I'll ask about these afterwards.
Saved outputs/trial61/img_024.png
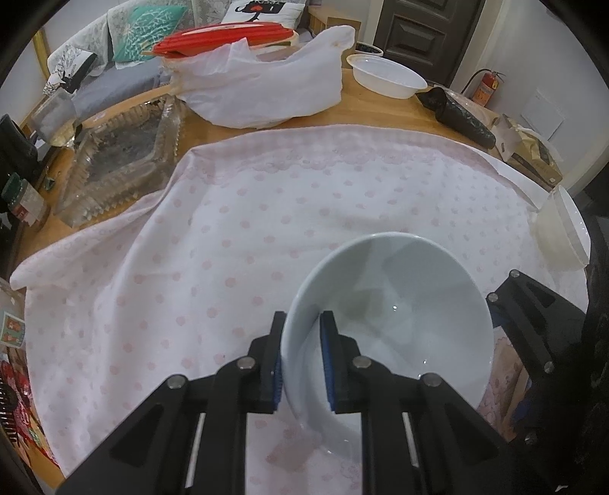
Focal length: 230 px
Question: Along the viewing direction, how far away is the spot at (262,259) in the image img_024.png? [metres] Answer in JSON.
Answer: {"estimate_m": 0.17}

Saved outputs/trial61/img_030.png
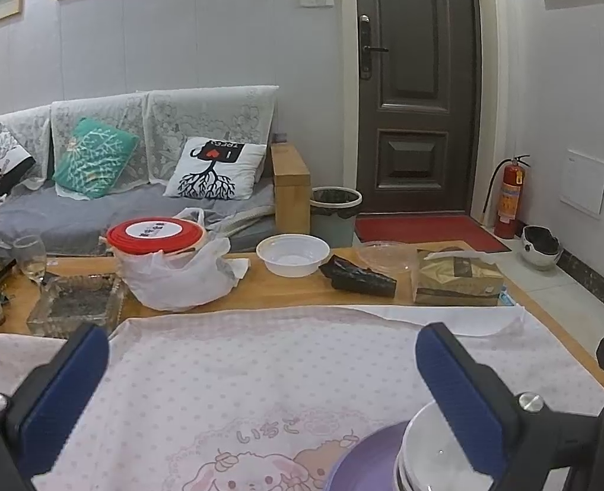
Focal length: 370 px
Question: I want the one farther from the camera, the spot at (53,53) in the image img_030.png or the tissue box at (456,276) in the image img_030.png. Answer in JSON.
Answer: {"estimate": "spot at (53,53) in the image img_030.png"}

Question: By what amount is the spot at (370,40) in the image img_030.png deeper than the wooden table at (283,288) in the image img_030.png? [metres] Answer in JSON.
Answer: {"estimate_m": 1.20}

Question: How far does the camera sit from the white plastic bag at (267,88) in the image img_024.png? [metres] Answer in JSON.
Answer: {"estimate_m": 0.17}

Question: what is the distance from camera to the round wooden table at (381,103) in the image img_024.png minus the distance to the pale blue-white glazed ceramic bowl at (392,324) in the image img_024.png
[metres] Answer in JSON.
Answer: {"estimate_m": 0.13}

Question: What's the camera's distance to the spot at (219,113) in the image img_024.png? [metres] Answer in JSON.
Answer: {"estimate_m": 0.19}

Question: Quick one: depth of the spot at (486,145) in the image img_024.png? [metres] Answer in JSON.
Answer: {"estimate_m": 0.27}

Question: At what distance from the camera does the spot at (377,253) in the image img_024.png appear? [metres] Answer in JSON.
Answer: {"estimate_m": 0.12}

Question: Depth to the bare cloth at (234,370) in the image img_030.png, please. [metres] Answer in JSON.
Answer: {"estimate_m": 0.45}

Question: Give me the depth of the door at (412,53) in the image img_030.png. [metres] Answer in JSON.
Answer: {"estimate_m": 1.91}

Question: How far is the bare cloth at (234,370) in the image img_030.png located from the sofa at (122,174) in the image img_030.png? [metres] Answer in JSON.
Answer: {"estimate_m": 1.48}

